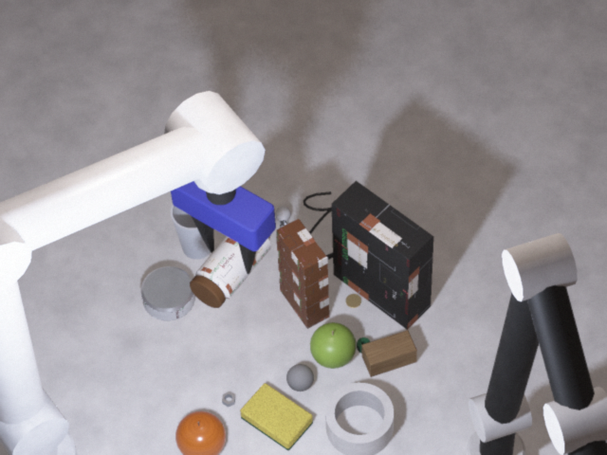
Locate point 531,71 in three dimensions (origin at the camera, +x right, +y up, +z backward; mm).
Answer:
(390, 267, -3567)

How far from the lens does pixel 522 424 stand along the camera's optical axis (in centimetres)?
302.0

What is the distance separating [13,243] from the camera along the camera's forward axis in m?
2.627

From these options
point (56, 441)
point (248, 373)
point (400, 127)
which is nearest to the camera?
point (56, 441)

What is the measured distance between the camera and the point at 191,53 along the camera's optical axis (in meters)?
3.610

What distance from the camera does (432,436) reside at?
3191mm

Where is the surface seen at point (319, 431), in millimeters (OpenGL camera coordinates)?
(24, -313, -3201)

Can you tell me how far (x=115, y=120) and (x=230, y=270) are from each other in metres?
0.560

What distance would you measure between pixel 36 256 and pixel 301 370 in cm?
49.6

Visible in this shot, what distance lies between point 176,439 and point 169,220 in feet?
1.411

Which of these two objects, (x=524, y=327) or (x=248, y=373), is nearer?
(x=524, y=327)

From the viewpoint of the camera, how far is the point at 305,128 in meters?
3.515

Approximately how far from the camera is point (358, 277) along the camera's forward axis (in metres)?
3.290

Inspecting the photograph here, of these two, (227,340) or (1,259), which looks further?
(227,340)

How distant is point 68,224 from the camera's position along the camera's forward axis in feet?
8.877

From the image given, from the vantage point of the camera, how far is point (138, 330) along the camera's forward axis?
10.856 ft

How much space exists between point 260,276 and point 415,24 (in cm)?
57.6

